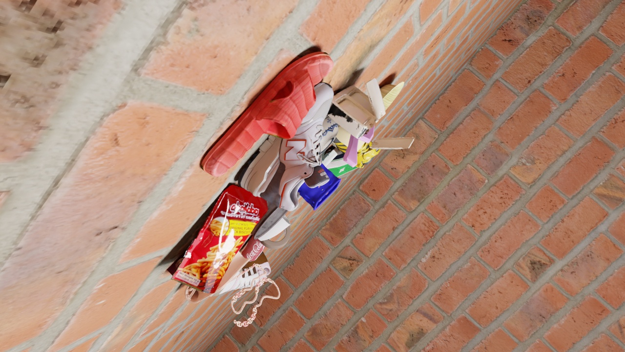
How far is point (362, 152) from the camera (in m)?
1.12
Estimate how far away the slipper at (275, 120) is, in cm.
64.4
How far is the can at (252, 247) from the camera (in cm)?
135.6
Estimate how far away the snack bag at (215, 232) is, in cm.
85.3
